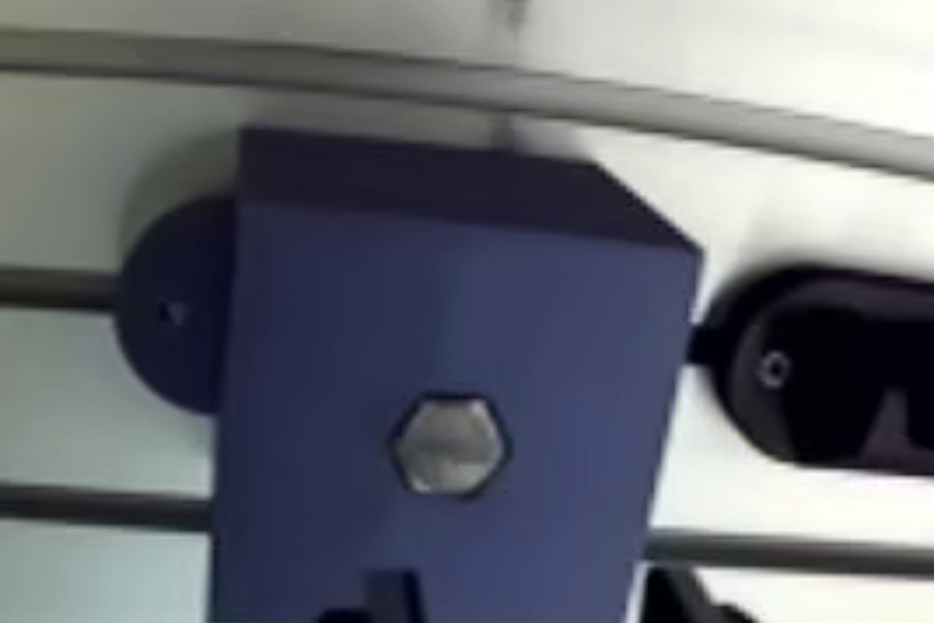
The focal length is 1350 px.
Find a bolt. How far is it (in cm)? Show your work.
Location: (449, 446)
Opposite edges: (393, 446), (505, 446)
Size in the image = 505 - 393 = 112 px
True size ≈ 1.8 cm
Depth = focal length × true size / size in the image = 1350 × 1.8 / 112 = 21.7 cm
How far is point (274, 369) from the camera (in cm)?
21.1
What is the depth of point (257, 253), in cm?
20.3
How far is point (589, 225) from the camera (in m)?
0.211
